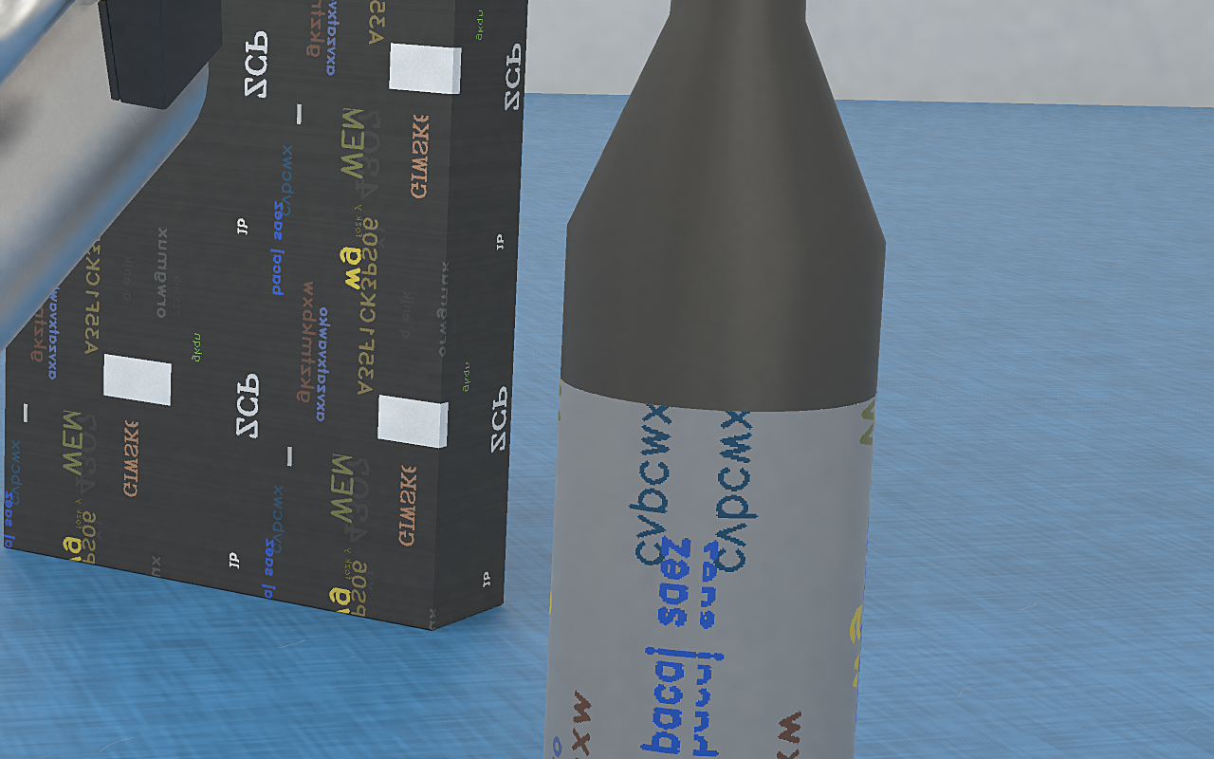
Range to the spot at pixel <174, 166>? 1.039 meters.
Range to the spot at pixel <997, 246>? 2.300 meters.
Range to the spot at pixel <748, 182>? 0.630 meters.
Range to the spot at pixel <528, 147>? 3.020 meters.
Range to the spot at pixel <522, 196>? 2.511 meters.
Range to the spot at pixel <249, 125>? 1.020 meters.
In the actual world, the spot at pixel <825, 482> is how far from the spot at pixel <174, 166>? 0.460 meters.
